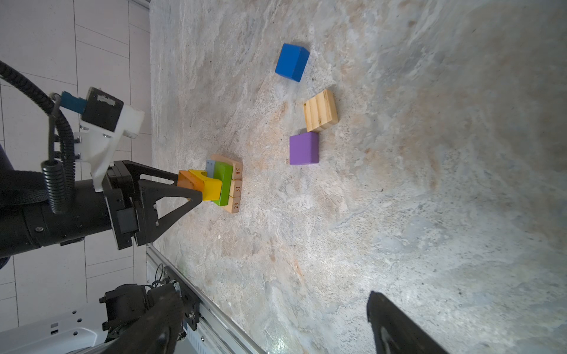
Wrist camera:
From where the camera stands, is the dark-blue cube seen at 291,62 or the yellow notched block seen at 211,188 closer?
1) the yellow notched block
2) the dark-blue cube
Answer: 2
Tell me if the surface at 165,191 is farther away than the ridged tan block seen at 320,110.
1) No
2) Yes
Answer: 2
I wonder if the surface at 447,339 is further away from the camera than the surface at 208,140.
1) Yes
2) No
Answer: 2
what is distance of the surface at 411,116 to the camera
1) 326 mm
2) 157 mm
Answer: 2
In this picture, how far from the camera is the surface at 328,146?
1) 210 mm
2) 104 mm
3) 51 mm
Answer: 1
